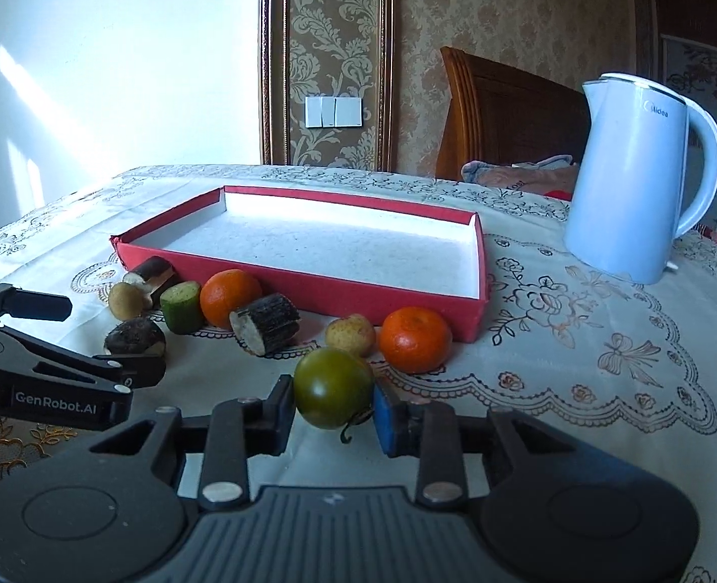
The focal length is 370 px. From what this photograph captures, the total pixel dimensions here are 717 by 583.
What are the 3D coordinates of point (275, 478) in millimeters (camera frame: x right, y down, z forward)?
(-37, 87, 156)

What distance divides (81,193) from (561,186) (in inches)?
54.38

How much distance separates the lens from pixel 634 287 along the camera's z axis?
1.116 feet

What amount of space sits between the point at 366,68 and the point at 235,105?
39.8 centimetres

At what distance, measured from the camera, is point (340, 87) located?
0.96 meters

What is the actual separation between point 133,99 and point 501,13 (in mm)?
1384

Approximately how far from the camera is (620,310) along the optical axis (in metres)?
0.29

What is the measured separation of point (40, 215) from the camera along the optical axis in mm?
483

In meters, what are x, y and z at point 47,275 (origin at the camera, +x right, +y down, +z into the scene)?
(-0.334, -0.018, 0.303)

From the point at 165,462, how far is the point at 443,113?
4.553 ft

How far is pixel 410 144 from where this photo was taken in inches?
47.84

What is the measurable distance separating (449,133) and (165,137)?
912 mm

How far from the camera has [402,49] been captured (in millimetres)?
1036

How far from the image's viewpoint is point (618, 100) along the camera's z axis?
0.30 meters

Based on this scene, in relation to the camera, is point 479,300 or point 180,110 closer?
point 479,300

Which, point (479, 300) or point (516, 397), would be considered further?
point (479, 300)

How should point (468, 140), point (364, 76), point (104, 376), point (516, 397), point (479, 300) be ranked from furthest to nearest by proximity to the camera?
point (468, 140) → point (364, 76) → point (479, 300) → point (516, 397) → point (104, 376)

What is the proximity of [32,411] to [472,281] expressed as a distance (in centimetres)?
31.8

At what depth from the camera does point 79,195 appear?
581mm

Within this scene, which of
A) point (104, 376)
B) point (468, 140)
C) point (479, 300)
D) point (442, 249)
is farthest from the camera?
point (468, 140)

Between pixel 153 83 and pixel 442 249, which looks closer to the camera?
pixel 442 249

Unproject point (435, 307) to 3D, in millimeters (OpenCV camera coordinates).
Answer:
(50, 10, 240)

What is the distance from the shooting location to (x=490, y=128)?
1.19m
